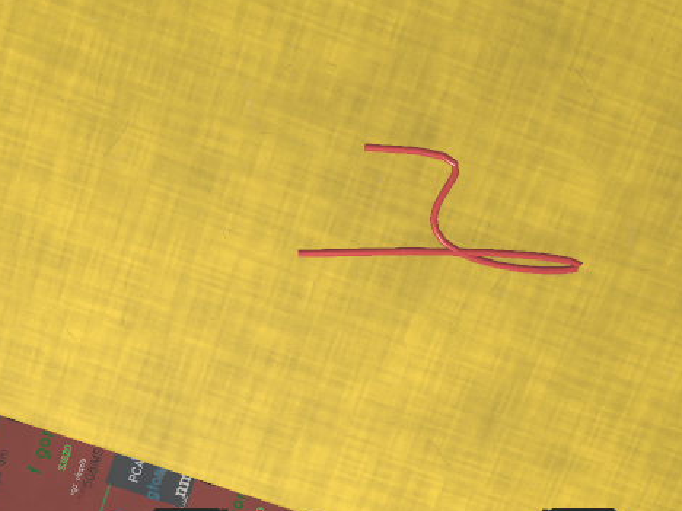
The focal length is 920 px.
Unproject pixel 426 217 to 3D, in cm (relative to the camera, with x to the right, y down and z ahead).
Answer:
(3.7, -1.6, 39.3)

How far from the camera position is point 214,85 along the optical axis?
0.384 meters

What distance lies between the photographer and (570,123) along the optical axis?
0.383 m

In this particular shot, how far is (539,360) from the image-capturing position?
1.327 ft

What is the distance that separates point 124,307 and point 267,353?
6.5cm

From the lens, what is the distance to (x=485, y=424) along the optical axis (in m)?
0.411

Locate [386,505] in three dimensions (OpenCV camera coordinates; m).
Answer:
(0.021, 0.115, 0.420)

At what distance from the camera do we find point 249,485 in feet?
1.377

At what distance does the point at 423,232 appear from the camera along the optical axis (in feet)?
1.294

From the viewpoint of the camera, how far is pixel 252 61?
15.04 inches

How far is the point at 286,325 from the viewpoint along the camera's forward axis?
404 mm

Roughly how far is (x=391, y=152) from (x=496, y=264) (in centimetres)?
6.6

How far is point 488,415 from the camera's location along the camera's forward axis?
0.410 metres

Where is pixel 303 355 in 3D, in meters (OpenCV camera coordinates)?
(-0.016, 0.044, 0.407)
